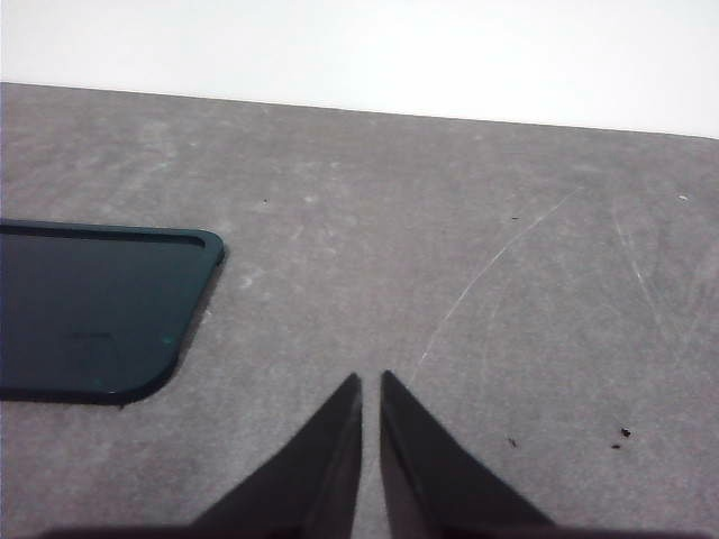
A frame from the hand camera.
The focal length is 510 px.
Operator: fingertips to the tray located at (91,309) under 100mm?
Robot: No.
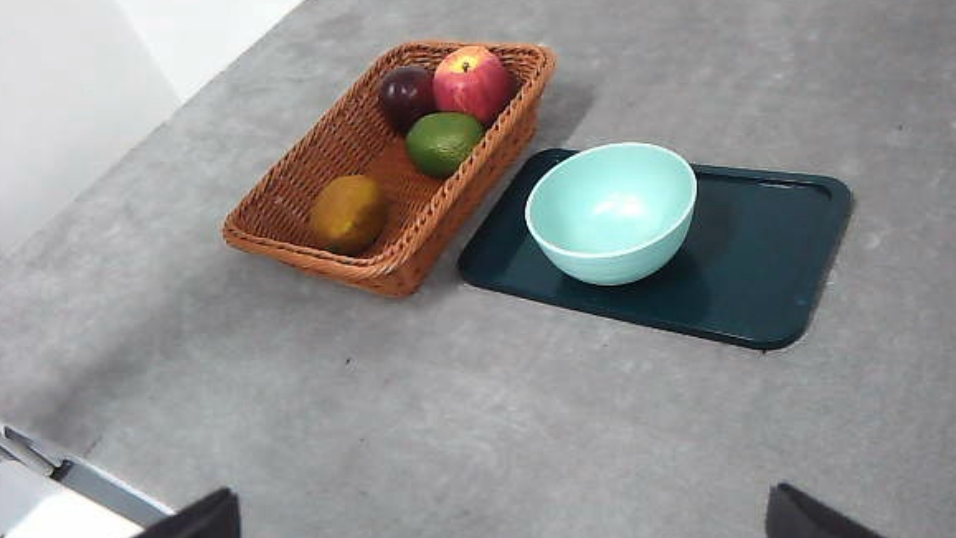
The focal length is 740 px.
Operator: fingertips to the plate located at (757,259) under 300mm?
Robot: No.
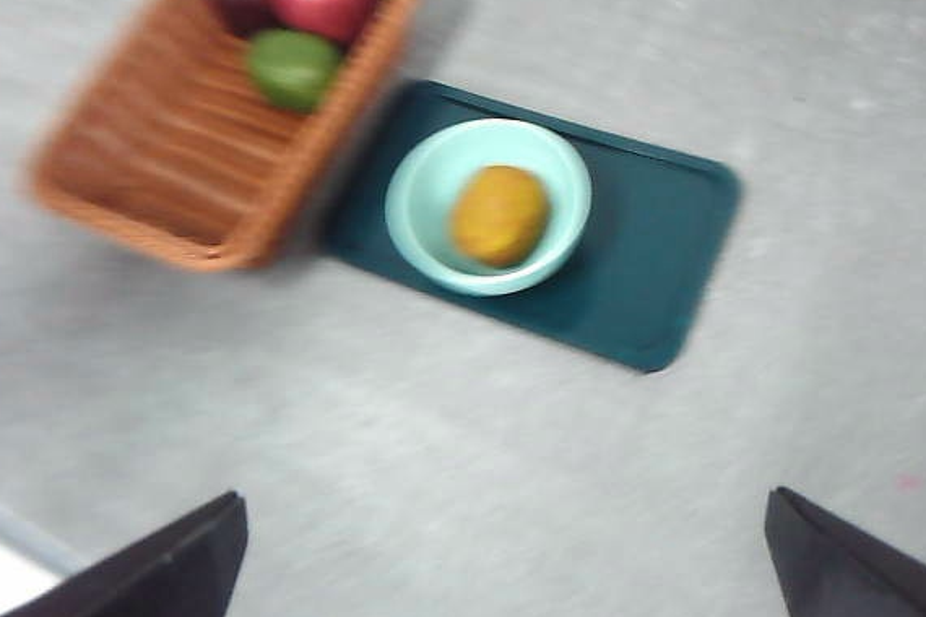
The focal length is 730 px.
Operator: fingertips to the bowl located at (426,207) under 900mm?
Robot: Yes.
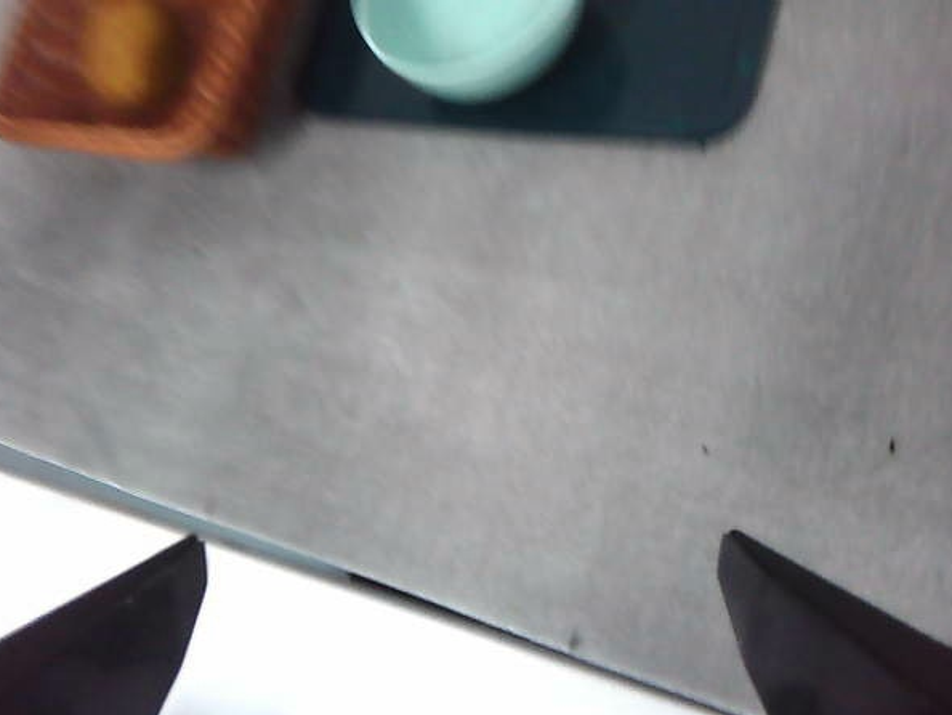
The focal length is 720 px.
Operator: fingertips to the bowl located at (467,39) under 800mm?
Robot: Yes.
